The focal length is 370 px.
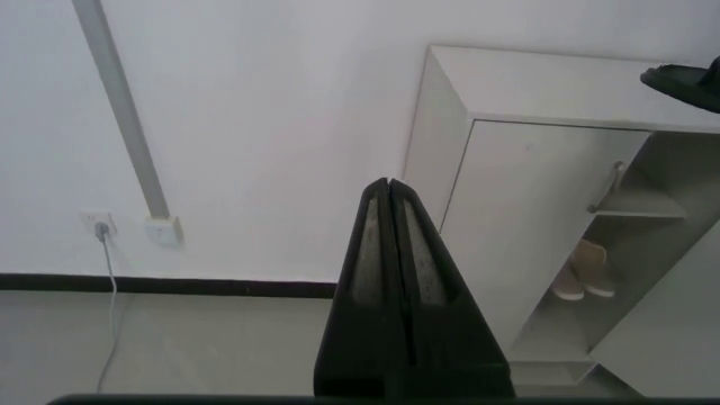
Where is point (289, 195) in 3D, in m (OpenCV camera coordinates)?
(-0.107, -0.020, 0.580)

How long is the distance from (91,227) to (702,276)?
0.874 m

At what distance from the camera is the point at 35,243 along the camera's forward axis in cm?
63.5

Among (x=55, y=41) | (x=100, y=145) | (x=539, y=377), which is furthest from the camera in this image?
(x=539, y=377)

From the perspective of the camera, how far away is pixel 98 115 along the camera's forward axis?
1.602 feet

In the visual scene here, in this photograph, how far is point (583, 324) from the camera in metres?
0.627

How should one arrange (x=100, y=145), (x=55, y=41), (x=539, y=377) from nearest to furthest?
(x=55, y=41), (x=100, y=145), (x=539, y=377)

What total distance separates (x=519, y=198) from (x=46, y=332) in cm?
80.1

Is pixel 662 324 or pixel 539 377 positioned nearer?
pixel 662 324

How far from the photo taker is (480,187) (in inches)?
13.48

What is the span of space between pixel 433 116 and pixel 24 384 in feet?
2.479

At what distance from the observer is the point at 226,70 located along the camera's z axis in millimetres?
455

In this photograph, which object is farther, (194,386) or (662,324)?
(194,386)

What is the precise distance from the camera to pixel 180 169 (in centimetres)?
54.4

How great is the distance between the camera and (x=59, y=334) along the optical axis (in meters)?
0.653

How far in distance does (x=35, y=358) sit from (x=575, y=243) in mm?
845

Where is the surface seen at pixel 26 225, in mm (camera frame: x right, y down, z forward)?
(-547, 29, 609)

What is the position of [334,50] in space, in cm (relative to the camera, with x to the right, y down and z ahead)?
(-2.9, -19.1, 44.6)

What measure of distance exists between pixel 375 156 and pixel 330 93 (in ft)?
0.372

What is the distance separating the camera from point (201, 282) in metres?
0.700

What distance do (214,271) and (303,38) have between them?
45.3cm

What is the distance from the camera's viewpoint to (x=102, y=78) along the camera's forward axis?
44.4cm

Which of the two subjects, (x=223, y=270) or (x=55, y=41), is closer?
(x=55, y=41)
